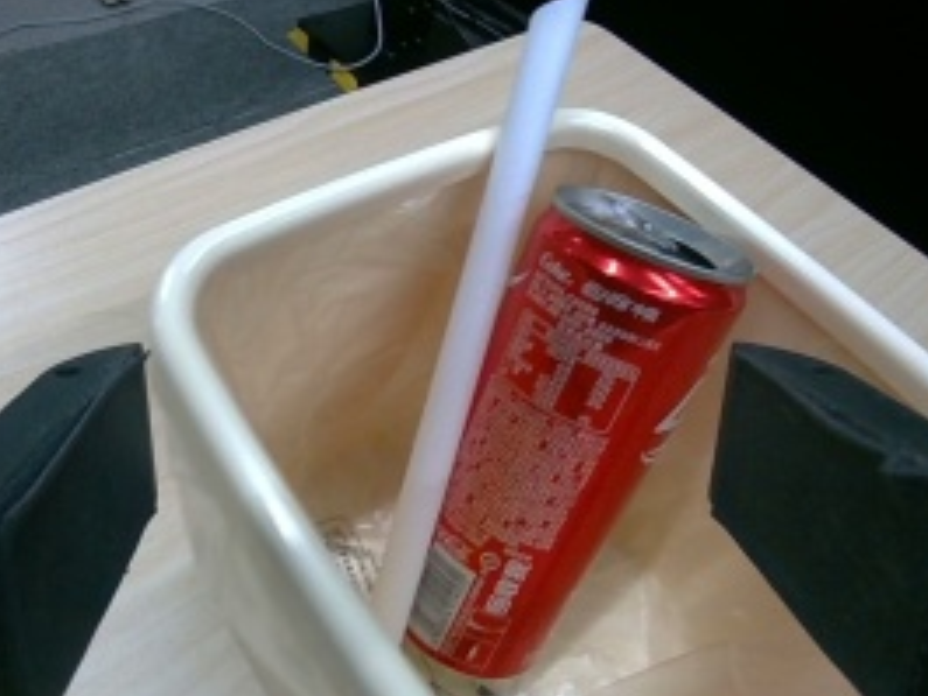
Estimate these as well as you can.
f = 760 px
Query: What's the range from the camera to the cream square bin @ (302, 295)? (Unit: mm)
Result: 201 millimeters
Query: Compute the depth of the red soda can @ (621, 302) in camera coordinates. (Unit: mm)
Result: 178 millimeters
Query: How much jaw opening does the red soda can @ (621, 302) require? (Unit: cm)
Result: 4.9 centimeters
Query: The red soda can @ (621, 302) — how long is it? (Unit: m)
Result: 0.148 meters
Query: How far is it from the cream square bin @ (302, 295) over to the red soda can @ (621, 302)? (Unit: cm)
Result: 8.0 centimeters
